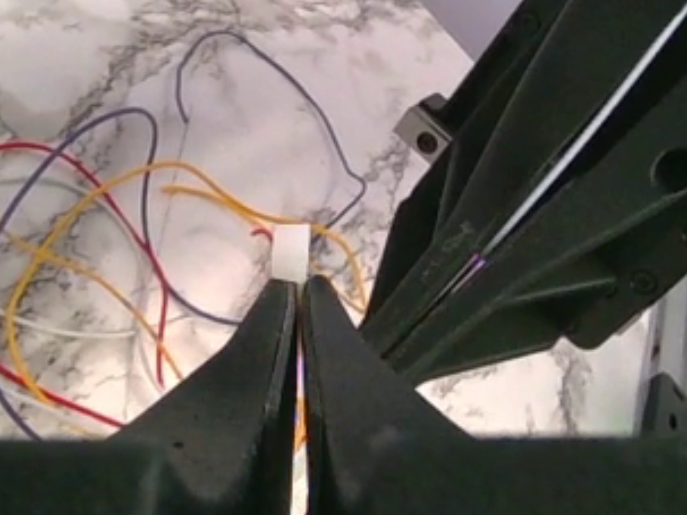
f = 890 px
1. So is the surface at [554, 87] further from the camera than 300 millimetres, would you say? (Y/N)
N
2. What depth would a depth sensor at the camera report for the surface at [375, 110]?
529 millimetres
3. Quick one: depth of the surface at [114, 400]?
293 millimetres
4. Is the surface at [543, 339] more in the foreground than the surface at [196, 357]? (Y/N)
Y
